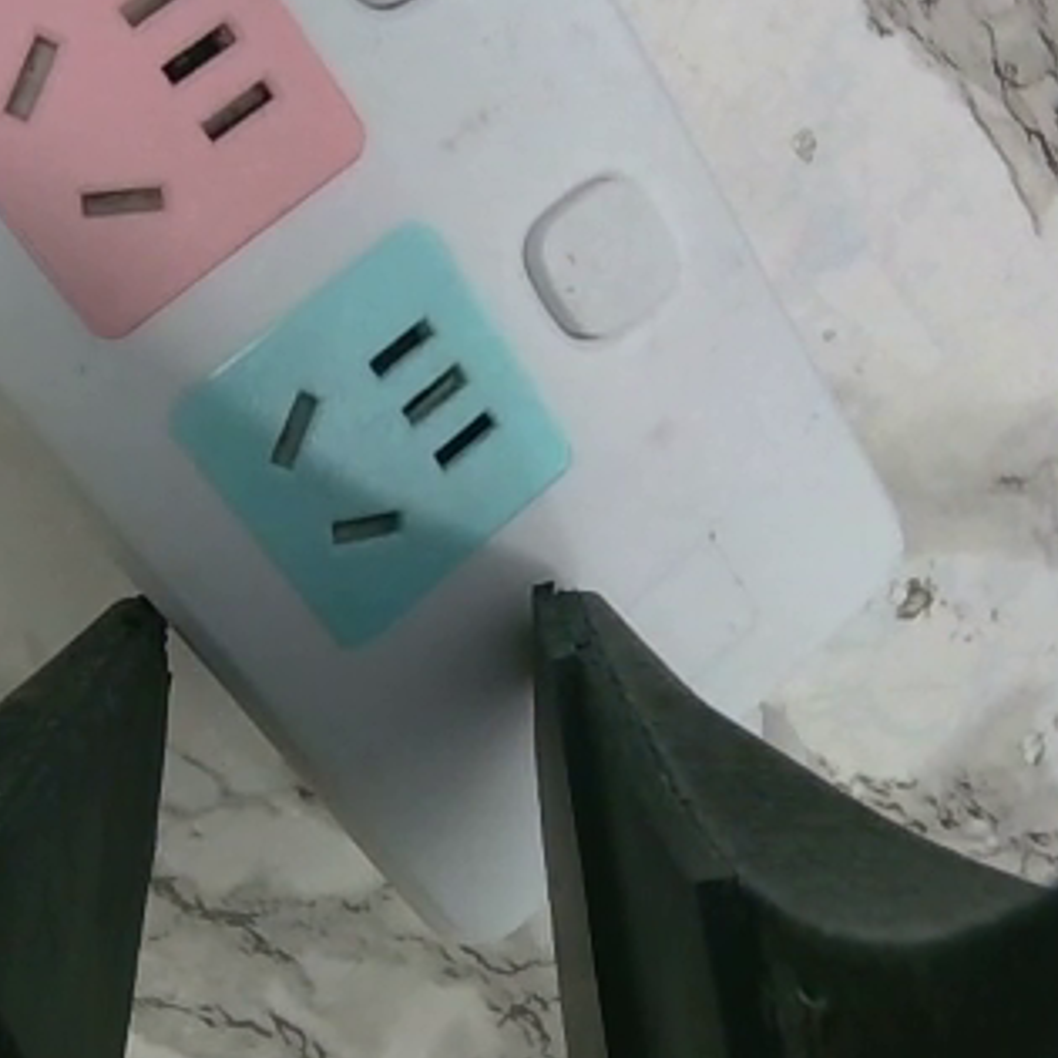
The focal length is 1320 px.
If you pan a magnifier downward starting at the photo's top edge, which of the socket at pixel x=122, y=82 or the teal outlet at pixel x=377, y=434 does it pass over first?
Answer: the socket
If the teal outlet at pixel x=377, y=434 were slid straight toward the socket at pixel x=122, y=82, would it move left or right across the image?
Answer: left
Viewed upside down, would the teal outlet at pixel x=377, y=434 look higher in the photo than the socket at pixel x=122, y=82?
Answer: yes
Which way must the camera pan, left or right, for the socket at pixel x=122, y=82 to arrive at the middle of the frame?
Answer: left
